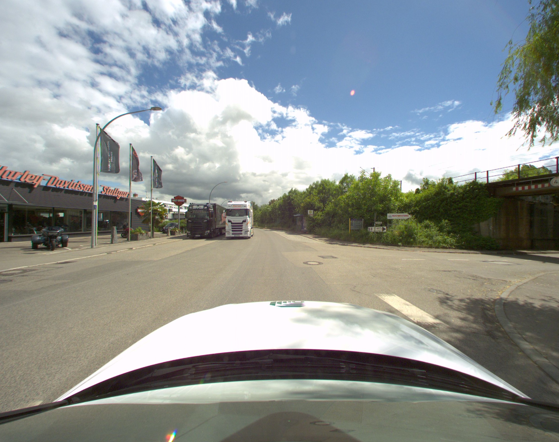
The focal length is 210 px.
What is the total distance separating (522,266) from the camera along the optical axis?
9799 mm

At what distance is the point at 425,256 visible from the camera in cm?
1210

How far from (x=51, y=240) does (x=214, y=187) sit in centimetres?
3318

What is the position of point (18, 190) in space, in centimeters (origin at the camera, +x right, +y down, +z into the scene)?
(-1899, -219, 1587)

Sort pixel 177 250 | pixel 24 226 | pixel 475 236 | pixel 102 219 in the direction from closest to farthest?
pixel 177 250 < pixel 475 236 < pixel 24 226 < pixel 102 219

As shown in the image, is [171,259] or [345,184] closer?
[171,259]

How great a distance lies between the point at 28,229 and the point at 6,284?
2379 centimetres

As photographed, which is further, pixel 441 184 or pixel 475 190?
pixel 441 184

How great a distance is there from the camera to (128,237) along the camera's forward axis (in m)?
22.2

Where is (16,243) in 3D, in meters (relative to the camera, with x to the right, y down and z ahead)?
(-18.26, 1.52, 15.17)

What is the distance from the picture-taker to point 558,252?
17.0m

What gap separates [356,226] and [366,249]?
649 centimetres

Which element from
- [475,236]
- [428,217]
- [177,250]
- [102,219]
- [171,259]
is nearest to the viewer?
[171,259]

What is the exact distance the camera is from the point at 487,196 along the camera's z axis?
1760 centimetres

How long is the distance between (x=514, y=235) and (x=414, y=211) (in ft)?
25.3

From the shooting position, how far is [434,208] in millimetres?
19617

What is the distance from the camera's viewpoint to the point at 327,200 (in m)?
31.5

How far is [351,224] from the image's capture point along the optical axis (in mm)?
20336

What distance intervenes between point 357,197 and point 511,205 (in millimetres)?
12535

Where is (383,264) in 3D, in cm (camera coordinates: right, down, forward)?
(423, 173, 849)

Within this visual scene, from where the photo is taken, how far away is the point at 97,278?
245 inches

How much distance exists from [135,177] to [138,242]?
5574 millimetres
